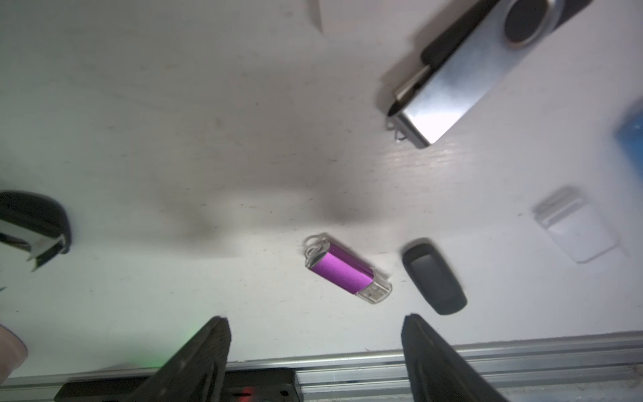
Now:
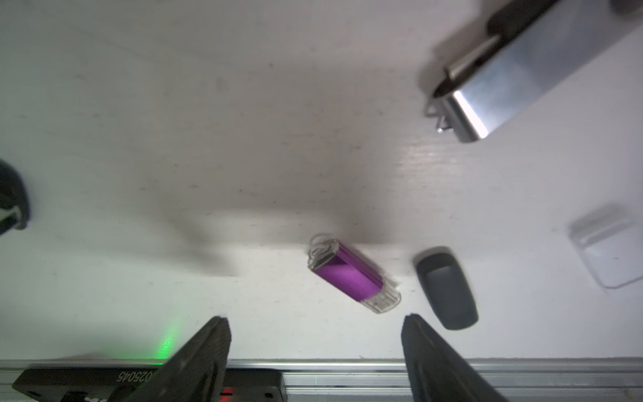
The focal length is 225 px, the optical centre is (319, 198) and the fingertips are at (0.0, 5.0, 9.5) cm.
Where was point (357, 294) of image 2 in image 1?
[352, 287]
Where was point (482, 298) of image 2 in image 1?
[468, 283]
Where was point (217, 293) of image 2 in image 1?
[229, 295]
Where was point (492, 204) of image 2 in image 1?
[458, 196]
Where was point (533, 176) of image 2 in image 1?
[489, 169]
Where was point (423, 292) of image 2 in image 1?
[413, 281]
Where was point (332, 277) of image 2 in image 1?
[327, 272]
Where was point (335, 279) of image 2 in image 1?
[330, 275]
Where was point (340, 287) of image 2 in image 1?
[335, 281]
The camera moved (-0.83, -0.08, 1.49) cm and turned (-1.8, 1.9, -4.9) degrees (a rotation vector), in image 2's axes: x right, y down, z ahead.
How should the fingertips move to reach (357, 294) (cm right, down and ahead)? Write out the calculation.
Match in image 1: (352, 287)
Lens distortion: small
Without the rotation = (352, 287) rotated by (1.8, -1.9, 4.9) degrees = (337, 281)
Disparity in x = 337 − 357 = -20 px
Pixels from centre = 337 − 319 = 18 px
Depth = (focal length × move right − pixels from centre × move ahead) ÷ disparity = (225 × (-0.83) − 18 × 1.49) ÷ (-20) = (-186.75 − 26.82) ÷ (-20) = -213.57 ÷ (-20) = 10.7 cm
Right of the camera ≈ 1.8 cm
Down from the camera ≈ 4.3 cm
Offset = (right, down, depth) − fingertips = (1.8, 4.3, 10.7) − (0.0, 5.0, 9.5) = (1.8, -0.7, 1.2) cm
Between the fingers? maybe
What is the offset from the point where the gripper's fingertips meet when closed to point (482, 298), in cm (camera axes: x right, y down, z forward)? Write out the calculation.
Match in image 1: (468, 283)
Lens distortion: small
Without the rotation = (468, 283) rotated by (1.8, -1.9, 4.9) degrees = (449, 285)
Disparity in x = 449 − 482 = -33 px
Pixels from centre = 449 − 319 = 130 px
Depth = (focal length × move right − pixels from centre × move ahead) ÷ disparity = (225 × (-0.83) − 130 × 1.49) ÷ (-33) = (-186.75 − 193.7) ÷ (-33) = -380.45 ÷ (-33) = 11.5 cm
Right of the camera ≈ 8.4 cm
Down from the camera ≈ 4.8 cm
Offset = (right, down, depth) − fingertips = (8.4, 4.8, 11.5) − (0.0, 5.0, 9.5) = (8.4, -0.2, 2.0) cm
Between the fingers? no
